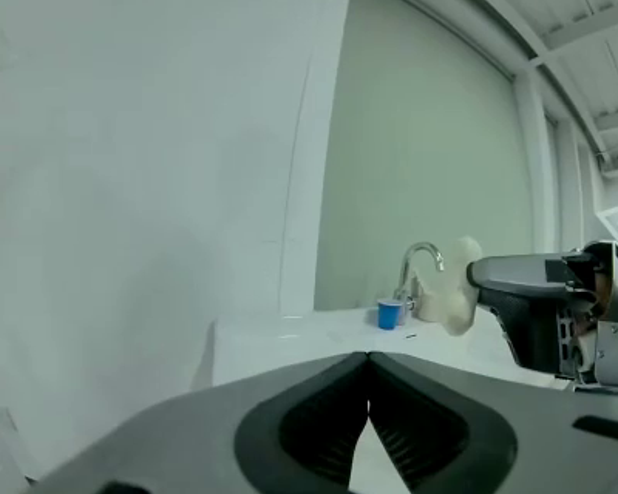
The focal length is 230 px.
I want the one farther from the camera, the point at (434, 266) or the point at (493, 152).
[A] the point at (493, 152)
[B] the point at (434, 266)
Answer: A
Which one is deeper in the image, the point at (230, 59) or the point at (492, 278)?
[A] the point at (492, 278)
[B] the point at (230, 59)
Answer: B
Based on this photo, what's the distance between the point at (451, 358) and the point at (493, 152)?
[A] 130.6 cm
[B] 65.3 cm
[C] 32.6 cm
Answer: A
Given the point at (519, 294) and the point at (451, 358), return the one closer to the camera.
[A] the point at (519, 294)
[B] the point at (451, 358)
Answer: A
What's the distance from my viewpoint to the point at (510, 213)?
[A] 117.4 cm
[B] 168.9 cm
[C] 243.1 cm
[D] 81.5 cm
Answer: A
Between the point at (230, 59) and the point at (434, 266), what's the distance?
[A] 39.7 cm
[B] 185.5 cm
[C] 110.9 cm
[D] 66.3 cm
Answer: C
